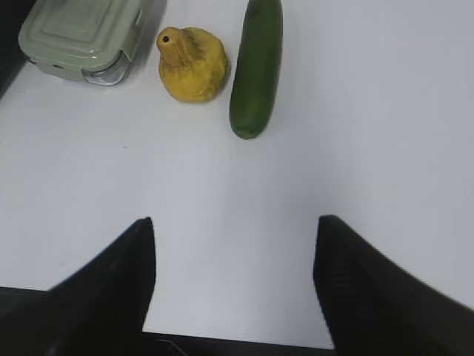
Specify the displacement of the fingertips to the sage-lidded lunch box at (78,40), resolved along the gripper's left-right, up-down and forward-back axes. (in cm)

left: 14.0, up: 3.7, forward: 26.1

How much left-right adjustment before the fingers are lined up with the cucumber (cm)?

right: 2.6

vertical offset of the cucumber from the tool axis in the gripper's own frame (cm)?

up: 1.0

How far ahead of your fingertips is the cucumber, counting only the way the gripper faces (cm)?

25.3

